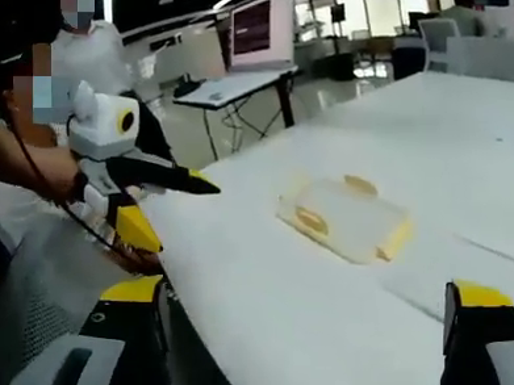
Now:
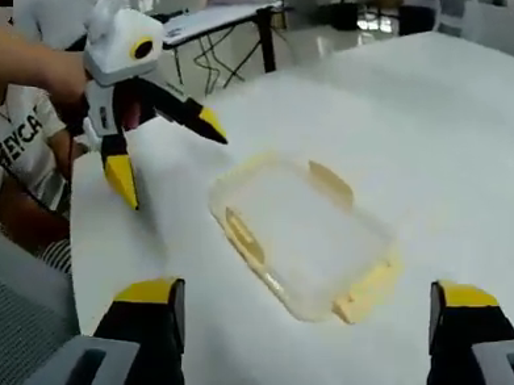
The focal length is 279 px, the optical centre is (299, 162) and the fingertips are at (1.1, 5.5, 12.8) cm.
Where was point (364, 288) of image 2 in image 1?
[394, 242]
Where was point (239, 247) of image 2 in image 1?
[306, 230]
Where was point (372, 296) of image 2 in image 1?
[401, 245]
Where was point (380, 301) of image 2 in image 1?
[407, 247]
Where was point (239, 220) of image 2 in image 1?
[308, 211]
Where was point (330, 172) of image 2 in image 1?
[361, 180]
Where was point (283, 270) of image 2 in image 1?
[339, 239]
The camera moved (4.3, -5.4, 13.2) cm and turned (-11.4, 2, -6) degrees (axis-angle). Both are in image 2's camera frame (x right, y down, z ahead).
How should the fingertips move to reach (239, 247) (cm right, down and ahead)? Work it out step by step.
Same point in image 1: (306, 230)
Lens distortion: small
Without the rotation = (306, 230) rotated by (11.4, -2, 6) degrees = (292, 173)
Parallax in y = 173 - 247 = -74 px
Pixels from centre = 173 - 162 = 11 px
Depth = (focal length * move down - pixels from centre * move ahead) / parallax = (279 * (-5.4) - 11 * 13.2) / (-74) = (-1506.6 - 145.2) / (-74) = -1651.8 / (-74) = 22.3 cm
Right of the camera ≈ -5.1 cm
Down from the camera ≈ 7.2 cm
Offset = (right, down, depth) - fingertips = (-5.1, 7.2, 22.3) - (1.1, 5.5, 12.8) = (-6.2, 1.7, 9.5) cm
Between the fingers? no
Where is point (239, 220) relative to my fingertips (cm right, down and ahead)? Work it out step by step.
Same point in image 1: (308, 211)
Lens distortion: small
Without the rotation = (308, 211) rotated by (11.4, -2, 6) degrees = (296, 155)
Parallax in y = 155 - 220 = -65 px
Pixels from centre = 155 - 162 = -7 px
Depth = (focal length * move down - pixels from centre * move ahead) / parallax = (279 * (-5.4) - (-7) * 13.2) / (-65) = (-1506.6 - (-92.4)) / (-65) = -1414.2 / (-65) = 21.8 cm
Right of the camera ≈ -4.8 cm
Down from the camera ≈ 4.7 cm
Offset = (right, down, depth) - fingertips = (-4.8, 4.7, 21.8) - (1.1, 5.5, 12.8) = (-5.9, -0.8, 9.0) cm
Between the fingers? no
